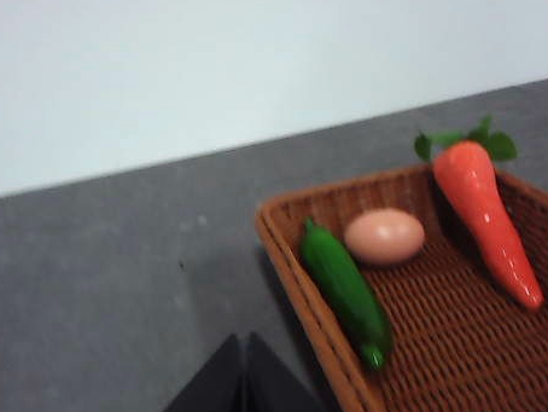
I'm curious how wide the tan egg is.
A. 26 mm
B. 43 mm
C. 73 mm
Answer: B. 43 mm
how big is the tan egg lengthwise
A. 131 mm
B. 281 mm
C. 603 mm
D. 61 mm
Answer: D. 61 mm
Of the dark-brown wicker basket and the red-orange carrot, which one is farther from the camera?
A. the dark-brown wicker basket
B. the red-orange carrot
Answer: B. the red-orange carrot
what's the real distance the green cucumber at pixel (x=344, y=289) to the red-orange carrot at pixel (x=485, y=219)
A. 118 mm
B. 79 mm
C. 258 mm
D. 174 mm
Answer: A. 118 mm
